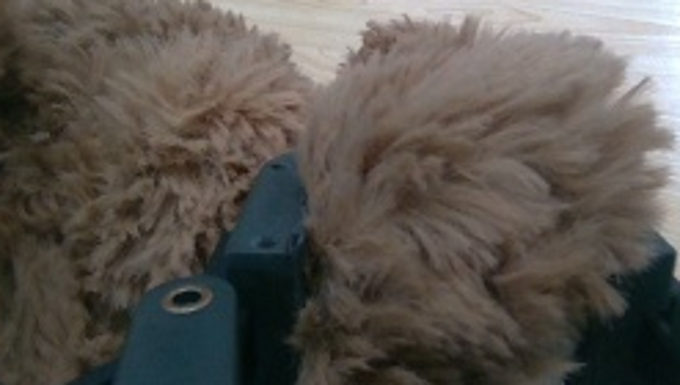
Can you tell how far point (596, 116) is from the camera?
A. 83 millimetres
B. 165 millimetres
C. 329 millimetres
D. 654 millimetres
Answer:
A
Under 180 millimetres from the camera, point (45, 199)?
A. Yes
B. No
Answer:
A
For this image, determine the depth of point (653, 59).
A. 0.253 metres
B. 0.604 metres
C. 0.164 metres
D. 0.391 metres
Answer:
A
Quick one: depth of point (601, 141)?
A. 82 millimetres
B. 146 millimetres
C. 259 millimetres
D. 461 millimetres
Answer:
A
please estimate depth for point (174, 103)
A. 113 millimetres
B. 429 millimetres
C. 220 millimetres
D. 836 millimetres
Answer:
A
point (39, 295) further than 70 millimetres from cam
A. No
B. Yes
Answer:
B
